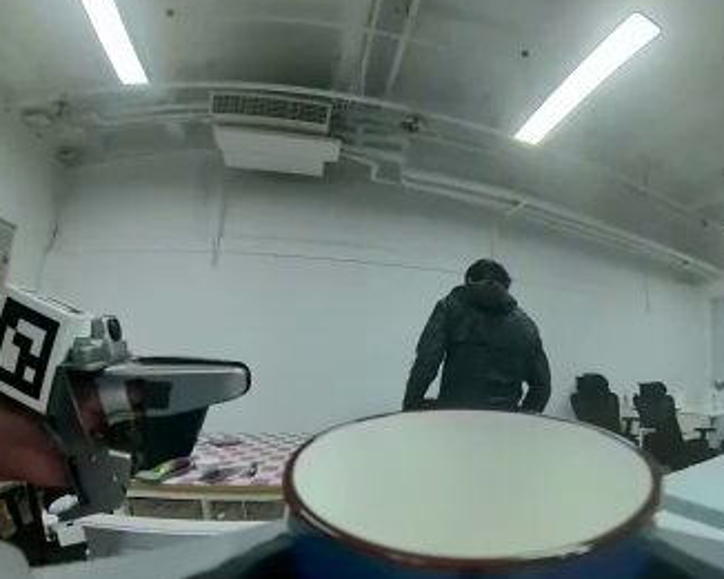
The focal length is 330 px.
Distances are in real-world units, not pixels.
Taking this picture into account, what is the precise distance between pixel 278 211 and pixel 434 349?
8.445 feet

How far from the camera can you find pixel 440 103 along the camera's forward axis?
3.24 m

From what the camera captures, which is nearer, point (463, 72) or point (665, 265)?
point (463, 72)

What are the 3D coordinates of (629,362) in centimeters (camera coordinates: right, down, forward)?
(337.0, 83.9, 329.8)

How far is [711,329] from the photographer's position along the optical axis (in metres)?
3.35

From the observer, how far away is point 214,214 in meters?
3.38

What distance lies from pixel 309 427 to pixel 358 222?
6.549 feet

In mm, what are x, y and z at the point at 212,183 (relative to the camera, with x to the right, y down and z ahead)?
(-1498, -1060, 3437)

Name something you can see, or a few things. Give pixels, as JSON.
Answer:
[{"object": "cup", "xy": [474, 560]}]

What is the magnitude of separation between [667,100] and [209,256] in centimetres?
459.0

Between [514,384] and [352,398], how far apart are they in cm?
211.1

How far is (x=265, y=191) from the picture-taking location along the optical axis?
3.45m

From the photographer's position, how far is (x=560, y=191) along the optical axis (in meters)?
3.60

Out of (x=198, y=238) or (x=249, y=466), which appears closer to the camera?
(x=249, y=466)

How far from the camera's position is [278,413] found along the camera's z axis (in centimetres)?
303.3

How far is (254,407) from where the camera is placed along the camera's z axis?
304.1 cm

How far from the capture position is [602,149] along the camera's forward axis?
326.3cm
